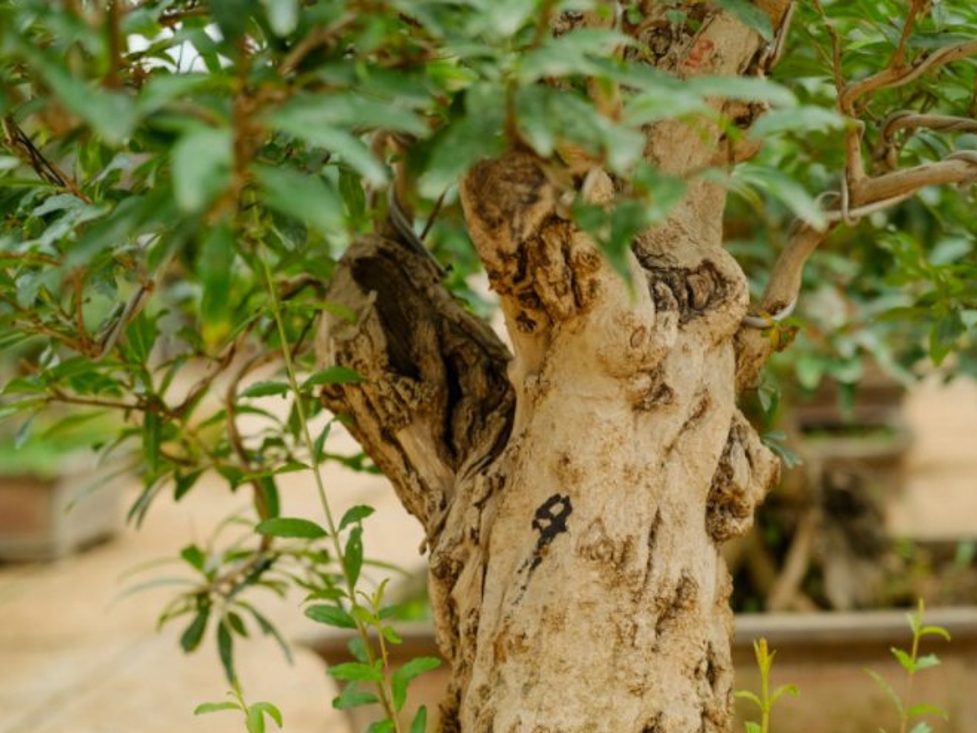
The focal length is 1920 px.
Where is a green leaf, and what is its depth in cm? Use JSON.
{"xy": [91, 101], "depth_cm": 76.7}
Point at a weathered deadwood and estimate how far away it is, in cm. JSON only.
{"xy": [414, 372], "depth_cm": 107.8}
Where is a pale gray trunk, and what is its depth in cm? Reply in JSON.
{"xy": [573, 479], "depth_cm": 98.7}
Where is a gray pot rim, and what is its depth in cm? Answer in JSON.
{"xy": [836, 626], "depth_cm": 148.7}
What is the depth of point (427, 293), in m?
1.106
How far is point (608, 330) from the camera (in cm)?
96.8
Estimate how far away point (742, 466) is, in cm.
102.3
